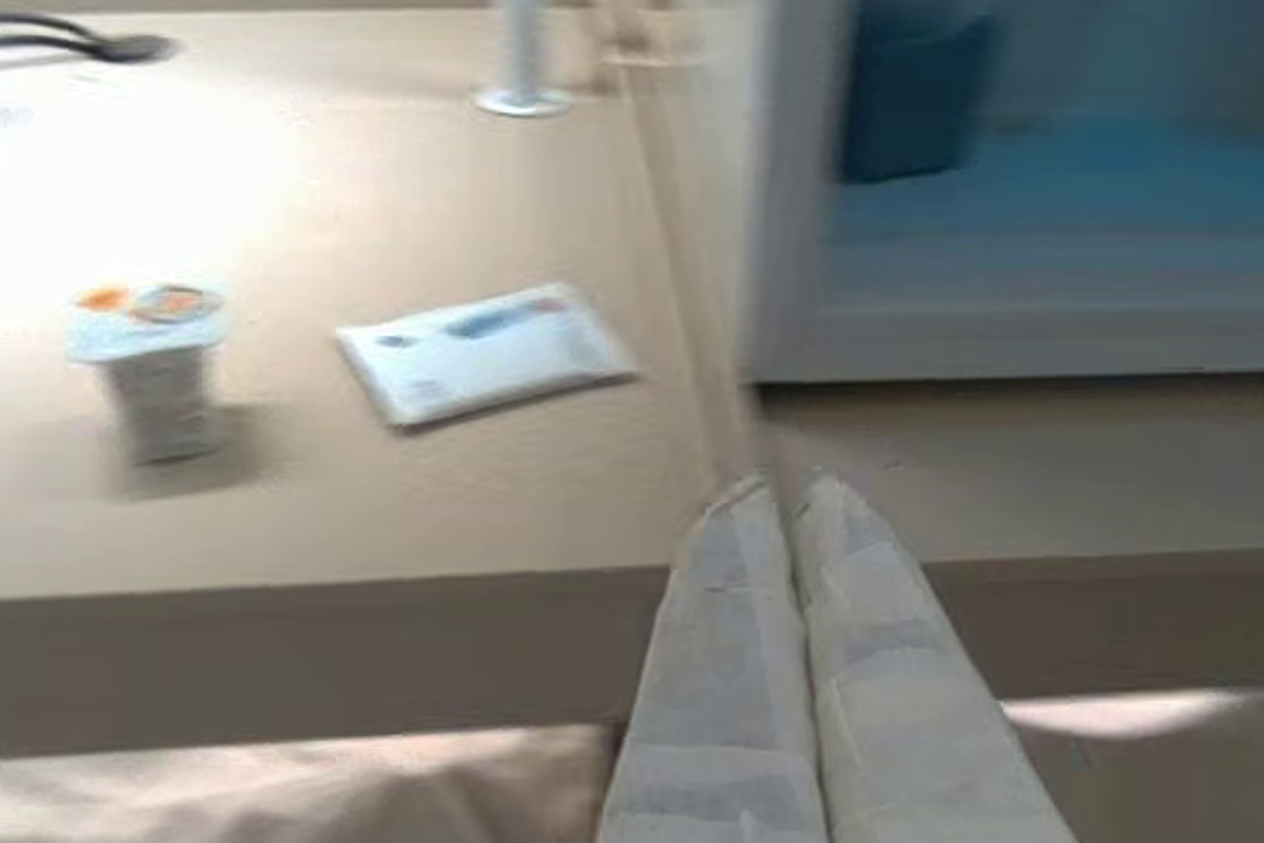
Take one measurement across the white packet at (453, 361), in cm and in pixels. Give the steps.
True size ≈ 12.9 cm
Edges: (361, 381), (608, 328)
Apparent size = √((608 − 361)² + (381 − 328)²) = 253 px
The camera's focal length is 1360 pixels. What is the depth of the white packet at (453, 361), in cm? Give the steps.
Depth = focal length × true size ÷ apparent size = 1360 × 12.9 ÷ 253 = 69.3 cm
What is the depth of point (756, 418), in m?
0.649
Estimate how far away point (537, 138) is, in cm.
88.6
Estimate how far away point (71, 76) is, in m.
0.945
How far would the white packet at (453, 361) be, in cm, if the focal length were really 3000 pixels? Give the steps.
Depth = focal length × true size ÷ apparent size = 3000 × 12.9 ÷ 253 = 153.0 cm
